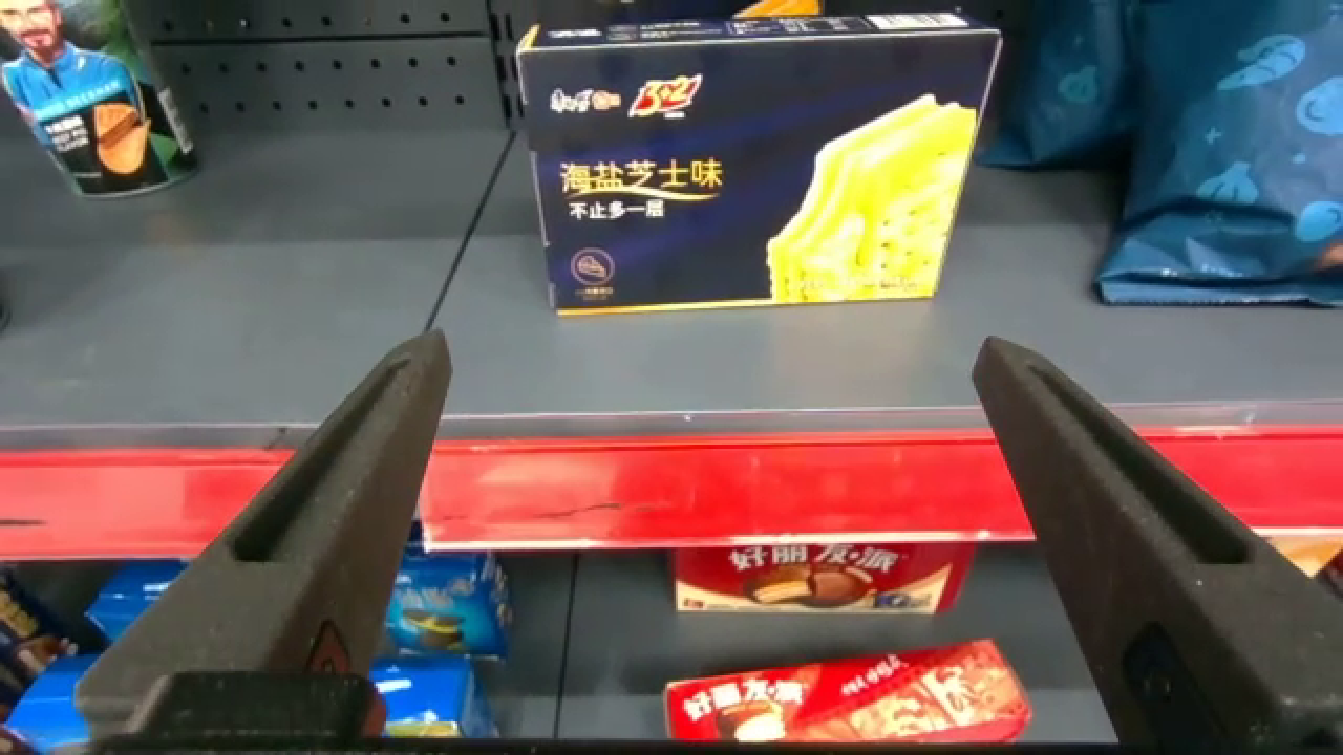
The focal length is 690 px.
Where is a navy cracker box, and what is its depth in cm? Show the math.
Location: (756, 168)
Edge pixels: (534, 168), (974, 147)
Span in the image = sqrt((974 - 534)^2 + (168 - 147)^2) = 441 px
True span ≈ 17.1 cm
Distance = focal length * true span / span in the image = 690 * 17.1 / 441 = 26.8 cm
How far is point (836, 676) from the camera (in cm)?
49.1
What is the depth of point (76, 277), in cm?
32.4
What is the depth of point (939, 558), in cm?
59.7
